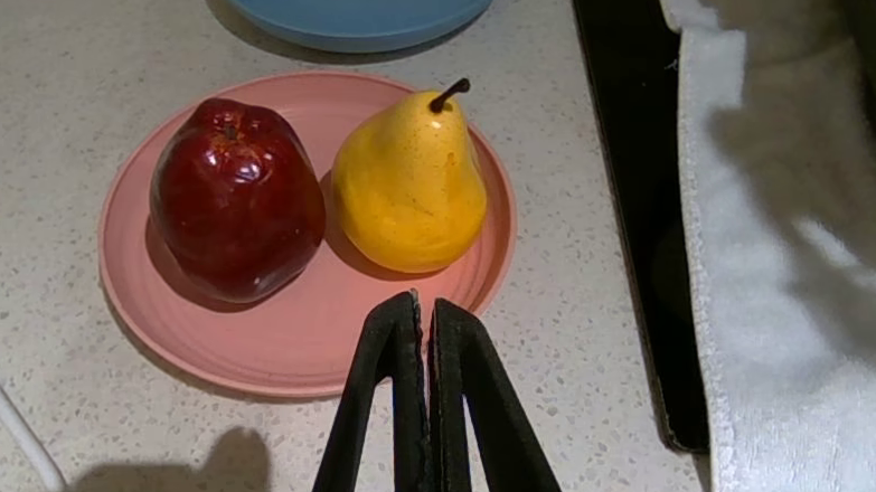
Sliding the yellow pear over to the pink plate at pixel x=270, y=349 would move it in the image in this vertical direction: down.
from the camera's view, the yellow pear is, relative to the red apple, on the right.
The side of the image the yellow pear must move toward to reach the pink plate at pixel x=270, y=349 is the left.
